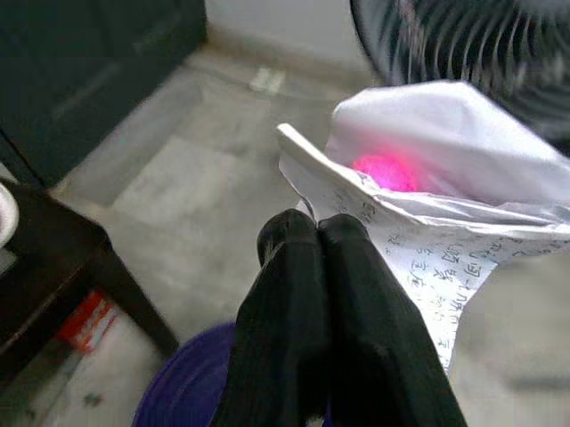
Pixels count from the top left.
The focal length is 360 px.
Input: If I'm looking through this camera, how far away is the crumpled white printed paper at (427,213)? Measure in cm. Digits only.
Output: 10.7
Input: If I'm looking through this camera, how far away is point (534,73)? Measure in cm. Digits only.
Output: 26.7
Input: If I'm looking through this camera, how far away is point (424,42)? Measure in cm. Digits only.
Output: 27.6
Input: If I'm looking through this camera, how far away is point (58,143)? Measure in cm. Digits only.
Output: 85.0
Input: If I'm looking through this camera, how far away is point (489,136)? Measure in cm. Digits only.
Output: 10.1
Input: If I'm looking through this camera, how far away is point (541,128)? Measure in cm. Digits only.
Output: 28.2
